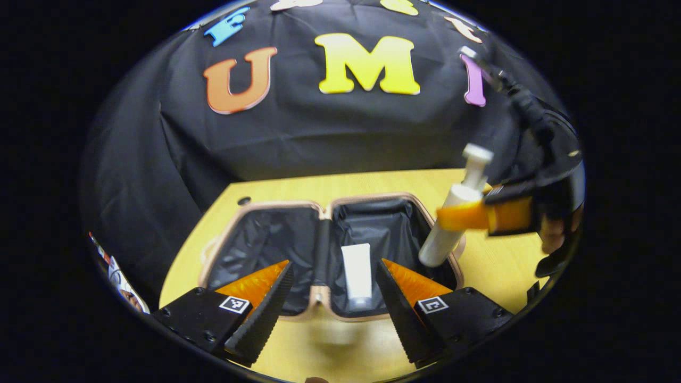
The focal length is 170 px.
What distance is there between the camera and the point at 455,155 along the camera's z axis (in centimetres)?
57.0

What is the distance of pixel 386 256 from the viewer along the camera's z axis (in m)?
0.299

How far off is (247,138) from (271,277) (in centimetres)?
56.7

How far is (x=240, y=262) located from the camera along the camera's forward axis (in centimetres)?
25.6

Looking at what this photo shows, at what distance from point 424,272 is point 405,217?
16.4cm

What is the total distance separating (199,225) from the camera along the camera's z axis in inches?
15.82

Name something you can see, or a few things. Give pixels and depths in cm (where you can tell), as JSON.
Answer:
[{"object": "white tube", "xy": [357, 276]}, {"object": "suitcase", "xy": [319, 250], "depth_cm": 27.5}, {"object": "white pump bottle", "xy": [440, 243]}]

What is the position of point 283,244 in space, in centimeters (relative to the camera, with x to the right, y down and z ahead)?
(-10.7, 11.2, 29.7)

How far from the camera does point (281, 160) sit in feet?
1.859

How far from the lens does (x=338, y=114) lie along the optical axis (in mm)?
482

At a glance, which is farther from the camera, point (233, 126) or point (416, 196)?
point (233, 126)

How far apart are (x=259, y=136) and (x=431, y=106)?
2.027 feet

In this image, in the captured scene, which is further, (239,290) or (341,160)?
(341,160)

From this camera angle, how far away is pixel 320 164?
0.586 meters

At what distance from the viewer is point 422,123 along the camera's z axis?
49.7 cm

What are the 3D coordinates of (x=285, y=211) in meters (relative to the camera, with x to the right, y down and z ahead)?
(-0.125, 0.049, 0.377)

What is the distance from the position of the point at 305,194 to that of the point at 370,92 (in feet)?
1.412

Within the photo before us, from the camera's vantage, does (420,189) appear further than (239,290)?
Yes
